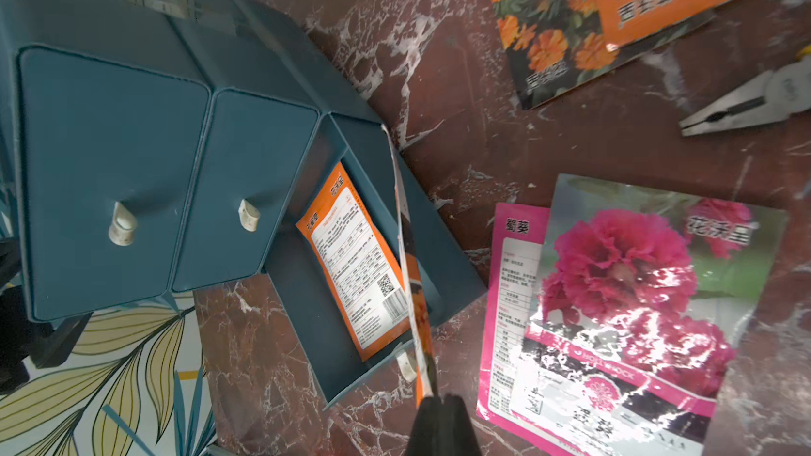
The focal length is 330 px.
> Please, the length of the magenta seed bag at [655, 263] (inches)? Format: JSON
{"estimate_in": 7.1}
